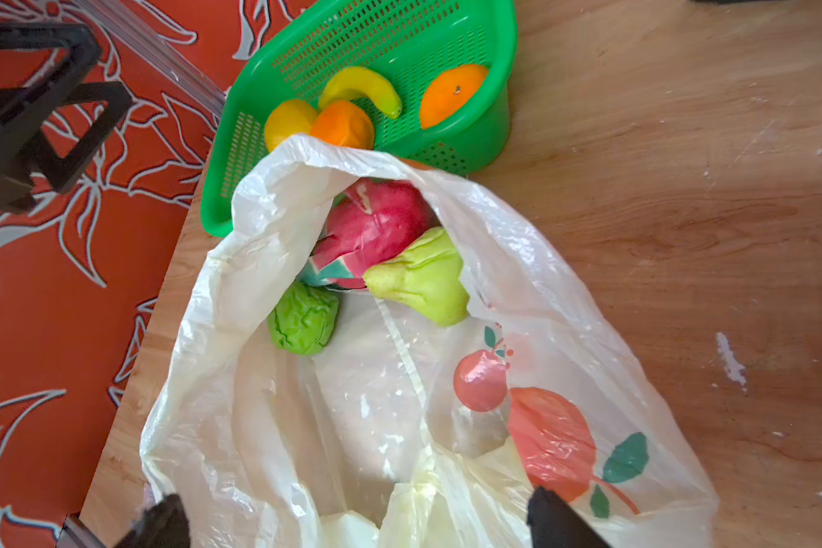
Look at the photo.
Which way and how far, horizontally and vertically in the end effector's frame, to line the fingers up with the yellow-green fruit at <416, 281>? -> right by 45 mm; down by 51 mm
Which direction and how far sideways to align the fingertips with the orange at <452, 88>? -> right by 86 mm
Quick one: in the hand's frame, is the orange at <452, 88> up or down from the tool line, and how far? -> up by 66 mm
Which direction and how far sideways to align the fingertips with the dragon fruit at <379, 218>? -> right by 20 mm
